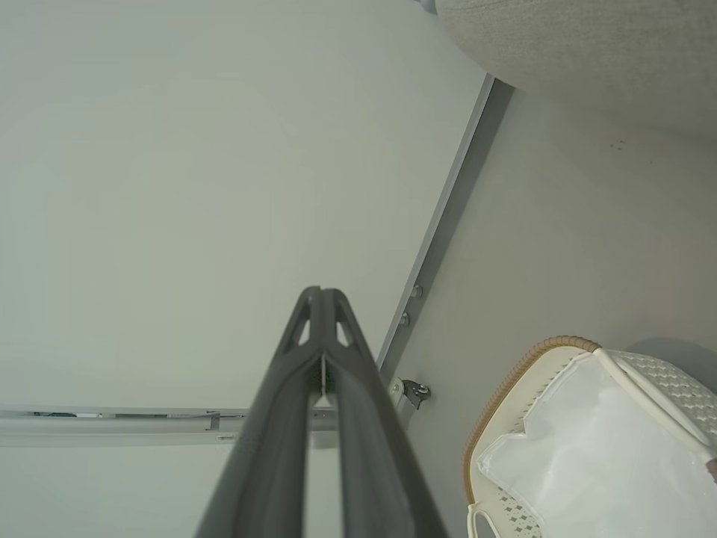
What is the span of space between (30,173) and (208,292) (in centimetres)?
37.6

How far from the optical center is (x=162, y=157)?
59.4 centimetres

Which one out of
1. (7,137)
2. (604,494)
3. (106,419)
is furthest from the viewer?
(106,419)

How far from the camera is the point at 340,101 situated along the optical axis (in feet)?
2.062

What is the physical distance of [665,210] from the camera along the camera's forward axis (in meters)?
0.465

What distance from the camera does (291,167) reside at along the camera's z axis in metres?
0.663

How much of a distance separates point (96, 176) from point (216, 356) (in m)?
0.467

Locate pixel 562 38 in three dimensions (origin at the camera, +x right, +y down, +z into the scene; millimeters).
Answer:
(129, -147, 246)

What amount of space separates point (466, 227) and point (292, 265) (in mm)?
377

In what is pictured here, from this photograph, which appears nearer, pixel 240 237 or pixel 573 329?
pixel 573 329

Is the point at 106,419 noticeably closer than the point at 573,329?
No

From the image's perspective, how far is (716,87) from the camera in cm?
19.1

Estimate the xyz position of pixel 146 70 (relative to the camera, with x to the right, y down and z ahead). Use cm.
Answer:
(-32.8, -31.0, 52.6)

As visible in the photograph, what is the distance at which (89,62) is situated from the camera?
498 mm

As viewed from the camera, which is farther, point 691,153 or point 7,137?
point 7,137

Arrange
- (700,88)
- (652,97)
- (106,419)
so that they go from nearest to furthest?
(700,88) < (652,97) < (106,419)

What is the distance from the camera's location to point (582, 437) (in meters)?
0.472

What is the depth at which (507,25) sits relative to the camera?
0.928 feet

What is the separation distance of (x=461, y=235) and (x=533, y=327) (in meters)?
0.266

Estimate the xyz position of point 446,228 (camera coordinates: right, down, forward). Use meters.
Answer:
(0.199, -0.093, 0.878)

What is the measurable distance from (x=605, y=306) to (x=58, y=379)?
3.489ft

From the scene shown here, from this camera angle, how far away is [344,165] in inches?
27.04

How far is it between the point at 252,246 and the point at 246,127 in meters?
0.229
